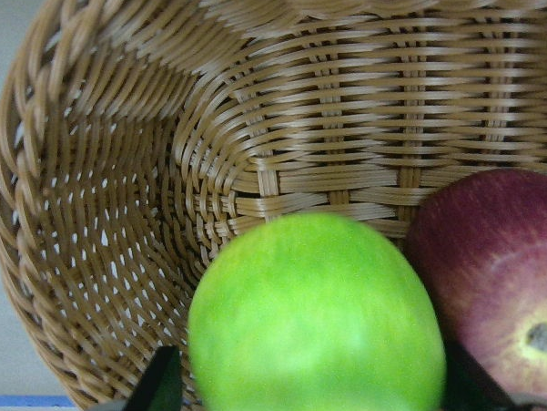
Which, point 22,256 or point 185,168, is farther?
point 185,168

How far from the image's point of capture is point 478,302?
0.14 metres

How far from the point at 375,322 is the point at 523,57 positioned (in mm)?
122

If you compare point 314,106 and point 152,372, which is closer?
point 152,372

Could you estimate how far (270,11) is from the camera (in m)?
0.15

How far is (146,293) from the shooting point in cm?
19.5

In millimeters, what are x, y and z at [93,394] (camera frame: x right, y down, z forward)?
(-69, 72, 162)

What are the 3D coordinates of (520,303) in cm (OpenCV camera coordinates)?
(8.1, 3.2, 13.8)

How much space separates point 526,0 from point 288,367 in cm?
15.3

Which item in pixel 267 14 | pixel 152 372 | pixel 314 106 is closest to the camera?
pixel 152 372

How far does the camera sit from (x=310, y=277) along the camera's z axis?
4.95 inches

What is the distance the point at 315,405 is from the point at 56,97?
4.55 inches

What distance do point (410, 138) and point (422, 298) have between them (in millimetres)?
72

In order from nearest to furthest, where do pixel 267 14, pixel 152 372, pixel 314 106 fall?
pixel 152 372 → pixel 267 14 → pixel 314 106

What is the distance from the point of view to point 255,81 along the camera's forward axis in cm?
17.8

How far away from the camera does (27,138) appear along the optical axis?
0.13m

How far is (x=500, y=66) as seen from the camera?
0.547 ft

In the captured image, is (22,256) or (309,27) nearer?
(22,256)

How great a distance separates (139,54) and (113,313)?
0.10m

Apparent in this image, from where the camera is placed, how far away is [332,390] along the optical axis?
0.12 metres

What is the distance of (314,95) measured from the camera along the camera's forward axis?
0.572ft

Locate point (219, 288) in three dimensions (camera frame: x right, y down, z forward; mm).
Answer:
(-17, 26, 136)

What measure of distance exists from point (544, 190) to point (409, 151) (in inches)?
2.05
